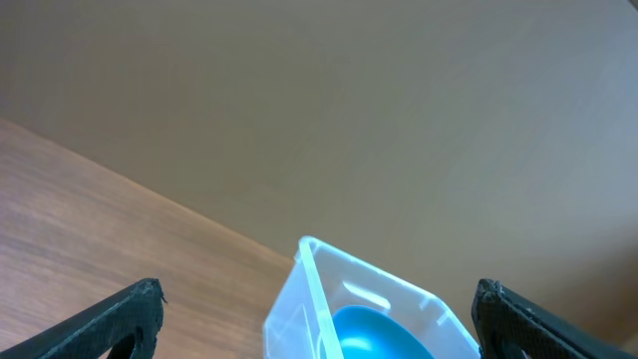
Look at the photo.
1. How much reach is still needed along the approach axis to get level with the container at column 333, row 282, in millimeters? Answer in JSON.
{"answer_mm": 280}
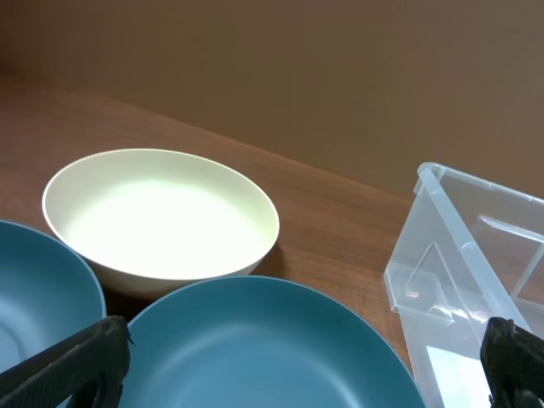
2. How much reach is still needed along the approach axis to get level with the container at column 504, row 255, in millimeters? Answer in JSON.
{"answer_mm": 304}
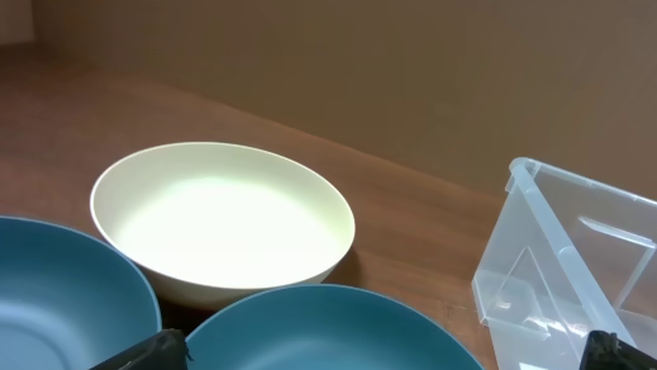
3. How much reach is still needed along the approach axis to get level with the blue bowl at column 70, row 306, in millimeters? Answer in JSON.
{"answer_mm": 131}
